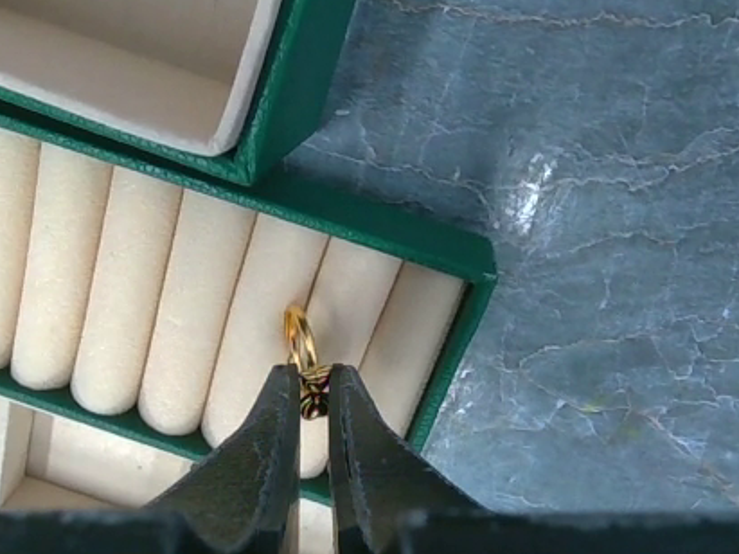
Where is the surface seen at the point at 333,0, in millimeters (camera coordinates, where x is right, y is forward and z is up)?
(-6, 123, 48)

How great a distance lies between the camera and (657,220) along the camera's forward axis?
6.40 inches

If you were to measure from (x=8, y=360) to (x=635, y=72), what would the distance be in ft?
0.53

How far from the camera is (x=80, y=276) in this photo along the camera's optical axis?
0.16 meters

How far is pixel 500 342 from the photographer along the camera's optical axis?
0.578ft

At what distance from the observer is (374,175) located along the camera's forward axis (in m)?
0.17

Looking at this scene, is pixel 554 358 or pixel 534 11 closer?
pixel 534 11

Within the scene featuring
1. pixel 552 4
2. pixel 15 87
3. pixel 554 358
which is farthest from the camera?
pixel 554 358

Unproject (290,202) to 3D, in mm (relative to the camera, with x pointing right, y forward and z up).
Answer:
(-16, 143, 15)

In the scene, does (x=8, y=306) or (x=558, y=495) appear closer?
(x=8, y=306)

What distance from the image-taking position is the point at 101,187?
0.15 meters

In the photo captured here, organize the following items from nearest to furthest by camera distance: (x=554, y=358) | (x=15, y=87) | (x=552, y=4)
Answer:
(x=15, y=87) < (x=552, y=4) < (x=554, y=358)

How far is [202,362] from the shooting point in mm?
162

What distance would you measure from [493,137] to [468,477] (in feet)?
0.30

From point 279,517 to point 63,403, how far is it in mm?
117

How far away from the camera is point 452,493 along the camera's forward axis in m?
0.08

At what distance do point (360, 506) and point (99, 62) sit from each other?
0.333 ft

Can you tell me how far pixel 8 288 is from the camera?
0.532 ft

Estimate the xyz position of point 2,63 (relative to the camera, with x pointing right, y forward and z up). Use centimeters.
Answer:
(-5.7, 10.6, 3.3)

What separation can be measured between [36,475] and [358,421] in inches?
5.20

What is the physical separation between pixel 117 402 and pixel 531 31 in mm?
127

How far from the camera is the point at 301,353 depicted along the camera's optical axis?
15.3 centimetres

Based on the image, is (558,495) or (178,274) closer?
(178,274)
